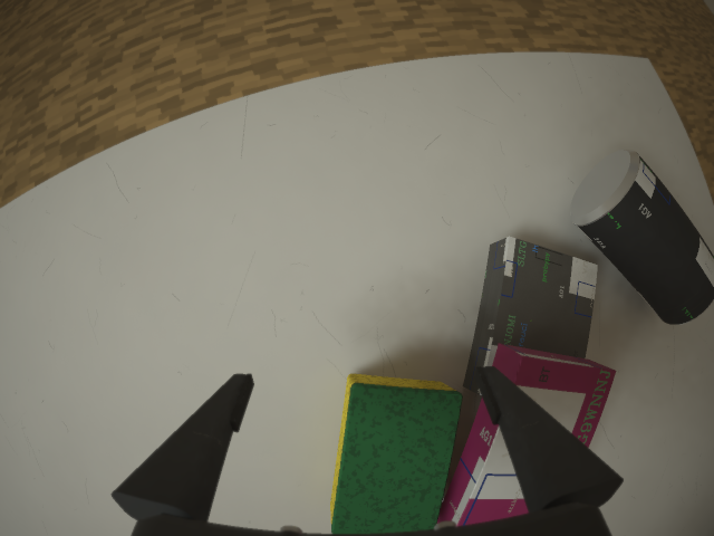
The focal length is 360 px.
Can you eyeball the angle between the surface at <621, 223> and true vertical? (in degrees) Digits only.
32

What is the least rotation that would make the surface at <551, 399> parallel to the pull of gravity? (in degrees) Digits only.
81

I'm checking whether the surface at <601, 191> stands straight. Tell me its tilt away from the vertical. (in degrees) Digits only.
0

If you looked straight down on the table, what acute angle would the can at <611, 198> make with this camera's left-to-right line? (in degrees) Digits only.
37

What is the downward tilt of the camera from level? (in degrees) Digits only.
81

